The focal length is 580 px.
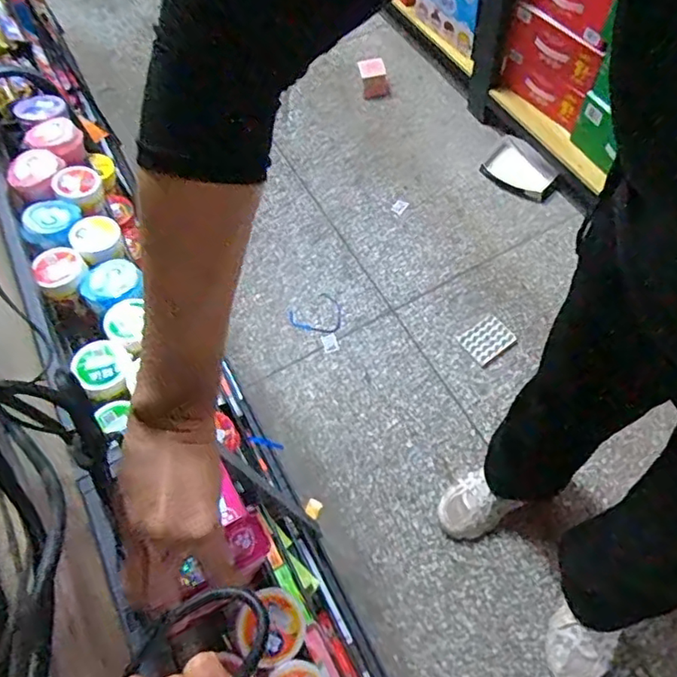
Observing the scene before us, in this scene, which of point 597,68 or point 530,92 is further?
point 530,92

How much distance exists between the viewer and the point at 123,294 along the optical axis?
614 millimetres

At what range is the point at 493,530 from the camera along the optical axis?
3.850 ft

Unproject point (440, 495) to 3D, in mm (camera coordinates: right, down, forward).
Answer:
(211, 325, 1217)

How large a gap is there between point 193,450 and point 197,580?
10.1cm

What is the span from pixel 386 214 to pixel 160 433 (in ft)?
4.20

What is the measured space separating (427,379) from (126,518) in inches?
39.54

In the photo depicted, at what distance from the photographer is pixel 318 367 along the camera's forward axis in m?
1.38

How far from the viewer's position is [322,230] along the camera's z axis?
5.152 feet

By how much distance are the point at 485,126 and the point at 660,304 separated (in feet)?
3.28

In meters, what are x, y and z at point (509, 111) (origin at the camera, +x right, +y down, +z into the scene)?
(0.484, -0.644, 1.597)

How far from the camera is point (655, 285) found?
81.9cm

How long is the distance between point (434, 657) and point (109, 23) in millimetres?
2222

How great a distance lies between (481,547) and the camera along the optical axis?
116.8 centimetres

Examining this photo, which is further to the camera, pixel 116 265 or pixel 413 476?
pixel 413 476

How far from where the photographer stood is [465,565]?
1.16 m

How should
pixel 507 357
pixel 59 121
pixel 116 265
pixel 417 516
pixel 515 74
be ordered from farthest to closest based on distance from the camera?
pixel 515 74, pixel 507 357, pixel 417 516, pixel 59 121, pixel 116 265

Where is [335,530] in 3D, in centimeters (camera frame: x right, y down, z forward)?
(-0.6, 39.1, 120.6)

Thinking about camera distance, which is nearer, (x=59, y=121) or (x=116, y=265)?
(x=116, y=265)

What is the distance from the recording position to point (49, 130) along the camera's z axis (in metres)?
0.74

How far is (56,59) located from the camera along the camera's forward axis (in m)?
1.33

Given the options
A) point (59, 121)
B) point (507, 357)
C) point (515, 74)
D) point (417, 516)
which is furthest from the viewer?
point (515, 74)

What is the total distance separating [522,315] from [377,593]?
27.62 inches
